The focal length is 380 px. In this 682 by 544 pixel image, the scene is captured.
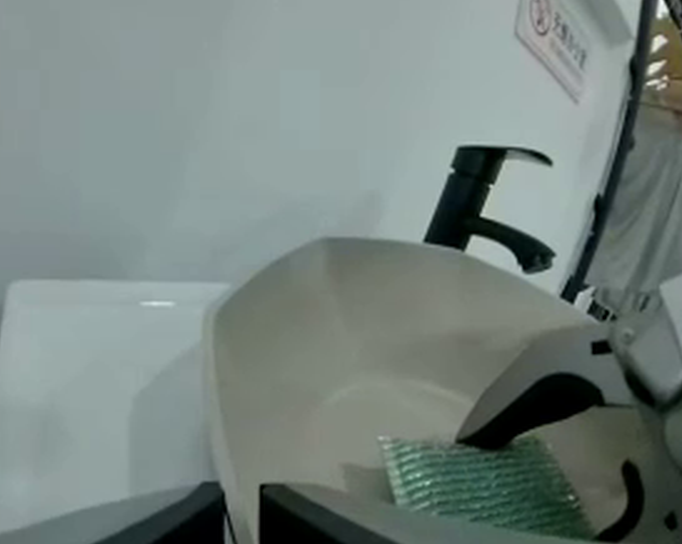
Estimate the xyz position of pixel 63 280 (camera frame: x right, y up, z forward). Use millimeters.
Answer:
(-209, -4, 237)

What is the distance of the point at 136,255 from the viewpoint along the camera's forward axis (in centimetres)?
27.3

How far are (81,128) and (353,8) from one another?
26.2cm

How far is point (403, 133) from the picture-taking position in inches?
15.98

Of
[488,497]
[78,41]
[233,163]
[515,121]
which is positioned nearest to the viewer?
[488,497]

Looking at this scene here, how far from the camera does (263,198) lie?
32.9 centimetres

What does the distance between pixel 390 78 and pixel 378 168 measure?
3.62 inches

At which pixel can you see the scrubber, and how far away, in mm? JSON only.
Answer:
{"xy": [483, 482], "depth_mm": 179}

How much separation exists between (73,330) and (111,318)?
2.8 cm

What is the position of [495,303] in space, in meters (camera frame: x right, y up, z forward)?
(0.111, -0.021, 0.273)

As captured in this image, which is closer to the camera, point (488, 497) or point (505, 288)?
point (488, 497)

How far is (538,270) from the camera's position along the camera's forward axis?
1.014ft

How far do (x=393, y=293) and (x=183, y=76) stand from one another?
0.220 meters

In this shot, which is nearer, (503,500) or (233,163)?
(503,500)

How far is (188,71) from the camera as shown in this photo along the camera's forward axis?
0.253m

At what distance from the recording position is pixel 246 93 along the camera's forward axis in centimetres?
28.7

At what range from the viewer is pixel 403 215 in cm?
44.7

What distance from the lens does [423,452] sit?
0.614ft
